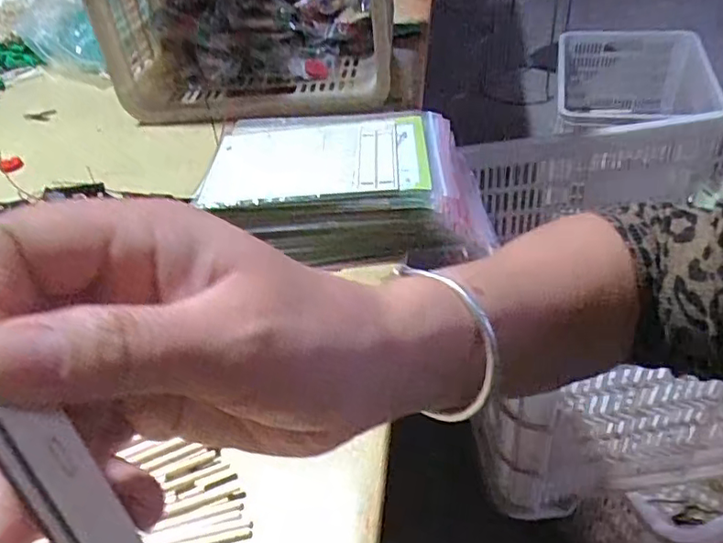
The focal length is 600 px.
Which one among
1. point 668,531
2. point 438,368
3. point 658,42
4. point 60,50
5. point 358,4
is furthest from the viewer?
point 658,42

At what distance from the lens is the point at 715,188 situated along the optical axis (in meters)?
0.974

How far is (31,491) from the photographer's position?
140mm

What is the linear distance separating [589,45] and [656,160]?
53.37 inches

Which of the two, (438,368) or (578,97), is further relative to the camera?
(578,97)

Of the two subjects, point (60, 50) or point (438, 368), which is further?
point (60, 50)

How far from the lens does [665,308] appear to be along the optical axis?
1.013ft

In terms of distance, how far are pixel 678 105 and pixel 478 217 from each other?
184.3 cm

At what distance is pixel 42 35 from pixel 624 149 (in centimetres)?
96.3

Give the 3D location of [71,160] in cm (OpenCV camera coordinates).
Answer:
(-37.7, -14.5, 78.3)

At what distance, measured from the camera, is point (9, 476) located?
5.44 inches

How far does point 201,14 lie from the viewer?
864 millimetres

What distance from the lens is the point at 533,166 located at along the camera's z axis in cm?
92.4

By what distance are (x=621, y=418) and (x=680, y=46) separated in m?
2.065

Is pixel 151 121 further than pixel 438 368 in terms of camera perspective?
Yes

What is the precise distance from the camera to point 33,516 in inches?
5.49

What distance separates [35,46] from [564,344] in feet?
3.473

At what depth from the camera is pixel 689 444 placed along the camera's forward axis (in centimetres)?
73.0

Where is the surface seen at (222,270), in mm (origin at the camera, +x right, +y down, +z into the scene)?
(-39, 0, 170)

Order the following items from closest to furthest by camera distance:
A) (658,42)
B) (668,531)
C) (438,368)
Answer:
(438,368), (668,531), (658,42)

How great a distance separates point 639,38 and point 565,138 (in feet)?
5.376

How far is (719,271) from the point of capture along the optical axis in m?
0.284

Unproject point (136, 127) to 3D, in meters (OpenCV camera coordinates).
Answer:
(-0.301, -0.192, 0.809)
